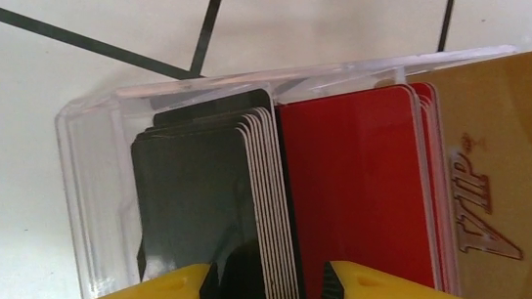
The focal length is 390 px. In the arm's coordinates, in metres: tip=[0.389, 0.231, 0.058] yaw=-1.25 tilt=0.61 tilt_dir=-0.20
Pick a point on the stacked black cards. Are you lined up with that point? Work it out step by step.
Stacked black cards: pixel (196, 196)
Going straight down, the gripper lands at: (271, 283)
Error right in the picture ≈ -0.016 m
Error up in the picture ≈ 0.020 m
Picture right, in the arm's axes = (cos(yaw), sin(yaw)) = (cos(-1.25), sin(-1.25)) = (0.315, -0.949)
Picture up, in the arm's axes = (-sin(yaw), cos(yaw)) = (0.949, 0.315)
Move = error right * picture right + error up * picture up = -0.016 * (0.315, -0.949) + 0.020 * (0.949, 0.315) = (0.014, 0.021) m
Goal = tip + move = (0.389, 0.231) + (0.014, 0.021) = (0.403, 0.252) m
Length of the move = sqrt(0.014^2 + 0.021^2) = 0.025 m
Lined up (within 0.02 m)? 0.025 >= 0.02, so no
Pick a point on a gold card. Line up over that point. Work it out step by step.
Gold card: pixel (508, 196)
Going straight down, the gripper lands at: (271, 283)
Error right in the picture ≈ 0.055 m
Error up in the picture ≈ 0.019 m
Picture right, in the arm's axes = (cos(yaw), sin(yaw)) = (cos(-1.25), sin(-1.25)) = (0.315, -0.949)
Picture up, in the arm's axes = (-sin(yaw), cos(yaw)) = (0.949, 0.315)
Move = error right * picture right + error up * picture up = 0.055 * (0.315, -0.949) + 0.019 * (0.949, 0.315) = (0.035, -0.046) m
Goal = tip + move = (0.389, 0.231) + (0.035, -0.046) = (0.424, 0.185) m
Length of the move = sqrt(0.035^2 + (-0.046)^2) = 0.058 m
Lined up before moving (within 0.02 m)? 0.058 >= 0.02, so no
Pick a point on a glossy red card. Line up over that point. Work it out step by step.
Glossy red card: pixel (351, 186)
Going straight down, the gripper lands at: (271, 283)
Error right in the picture ≈ 0.018 m
Error up in the picture ≈ 0.022 m
Picture right, in the arm's axes = (cos(yaw), sin(yaw)) = (cos(-1.25), sin(-1.25)) = (0.315, -0.949)
Picture up, in the arm's axes = (-sin(yaw), cos(yaw)) = (0.949, 0.315)
Move = error right * picture right + error up * picture up = 0.018 * (0.315, -0.949) + 0.022 * (0.949, 0.315) = (0.027, -0.010) m
Goal = tip + move = (0.389, 0.231) + (0.027, -0.010) = (0.416, 0.221) m
Length of the move = sqrt(0.027^2 + (-0.010)^2) = 0.029 m
Lined up before moving (within 0.02 m)? 0.029 >= 0.02, so no
